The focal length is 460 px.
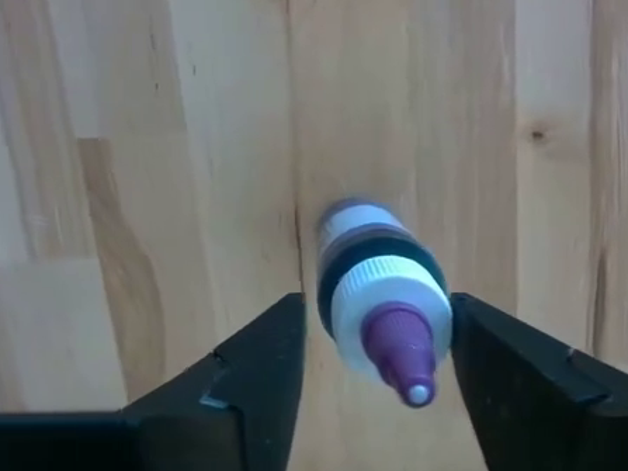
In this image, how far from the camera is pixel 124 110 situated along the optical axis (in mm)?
182

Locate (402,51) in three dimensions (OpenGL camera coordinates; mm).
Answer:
(35, 72, -178)

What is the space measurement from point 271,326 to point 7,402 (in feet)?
0.594

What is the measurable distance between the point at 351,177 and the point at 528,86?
0.266ft

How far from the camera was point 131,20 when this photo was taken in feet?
0.576

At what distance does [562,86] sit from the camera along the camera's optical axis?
0.181 m

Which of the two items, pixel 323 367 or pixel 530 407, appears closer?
pixel 530 407

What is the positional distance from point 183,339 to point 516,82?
0.176 m

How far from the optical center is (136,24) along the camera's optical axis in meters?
0.176

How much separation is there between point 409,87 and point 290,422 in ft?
0.457

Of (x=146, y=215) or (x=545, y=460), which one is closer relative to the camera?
(x=545, y=460)

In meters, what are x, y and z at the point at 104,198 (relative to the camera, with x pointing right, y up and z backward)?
(-0.083, 0.015, -0.189)

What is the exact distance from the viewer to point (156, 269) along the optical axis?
19.5cm

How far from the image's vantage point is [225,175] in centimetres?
18.7

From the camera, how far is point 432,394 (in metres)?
0.079

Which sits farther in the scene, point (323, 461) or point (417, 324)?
point (323, 461)

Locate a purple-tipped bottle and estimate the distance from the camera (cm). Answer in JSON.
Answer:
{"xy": [378, 298], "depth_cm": 9.7}

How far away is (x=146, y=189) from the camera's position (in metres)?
0.188
